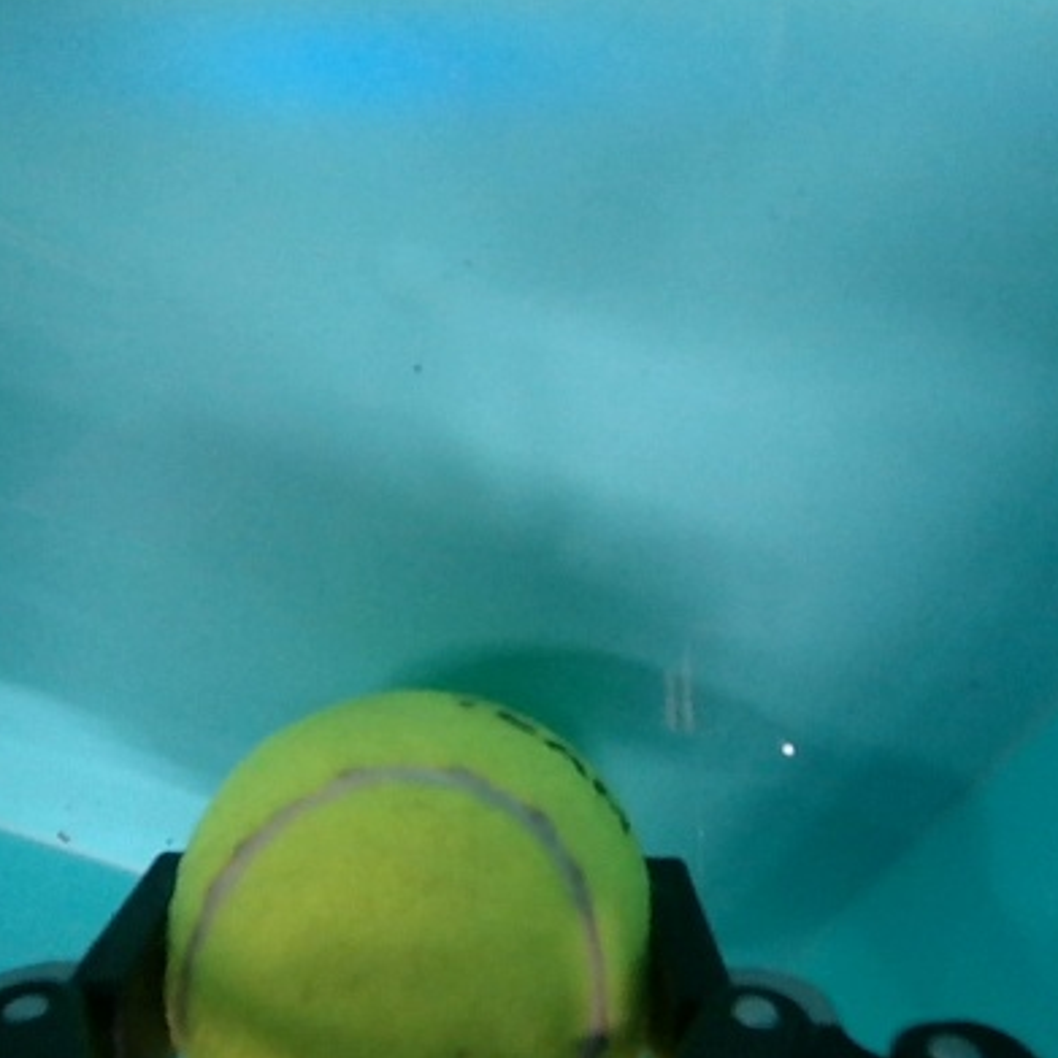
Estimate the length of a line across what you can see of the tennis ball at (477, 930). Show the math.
Physical span ≈ 6.0 cm
Endpoints: (169, 930), (645, 930)
Span in pixels = 645 - 169 = 476 px
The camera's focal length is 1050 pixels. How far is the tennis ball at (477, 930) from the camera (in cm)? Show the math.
Distance = focal length * physical span / span in pixels = 1050 * 6.0 / 476 = 13.2 cm
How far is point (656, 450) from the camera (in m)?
0.140
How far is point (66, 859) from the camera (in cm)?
21.7
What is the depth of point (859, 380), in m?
0.130
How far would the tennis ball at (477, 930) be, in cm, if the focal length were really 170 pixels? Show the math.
Distance = focal length * physical span / span in pixels = 170 * 6.0 / 476 = 2.1 cm
